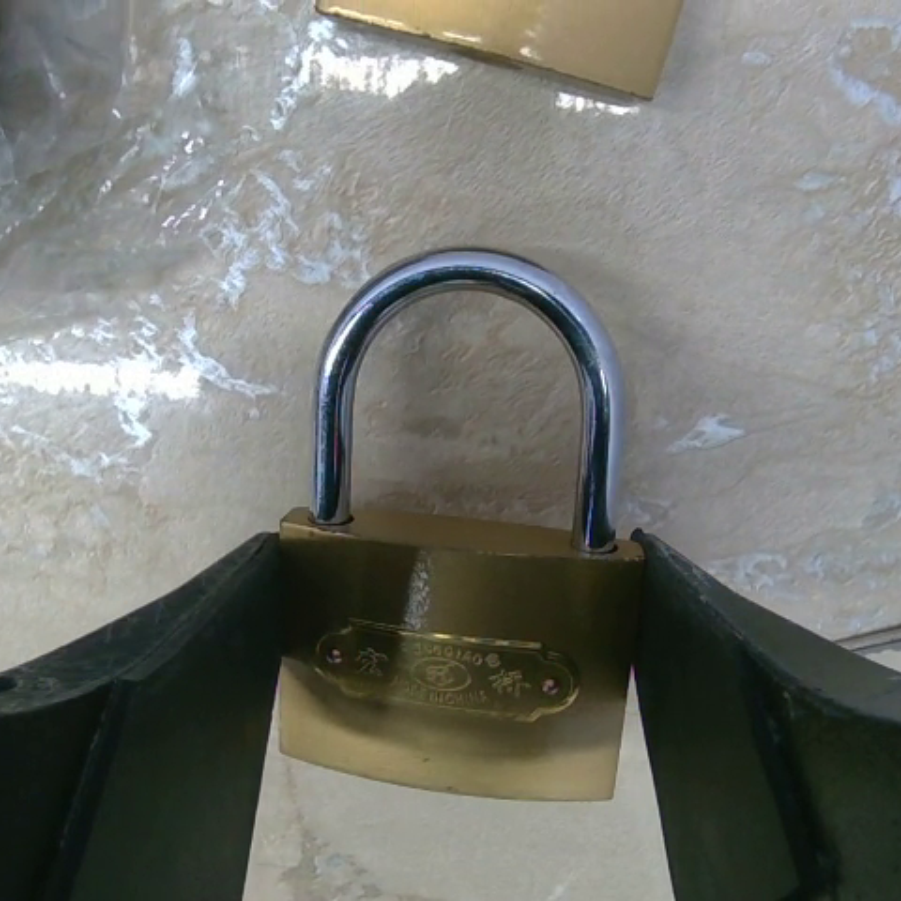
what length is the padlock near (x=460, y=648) 9.5 cm.
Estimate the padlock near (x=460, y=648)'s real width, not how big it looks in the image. 5.3 cm.
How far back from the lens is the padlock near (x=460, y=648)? 12.5 cm.
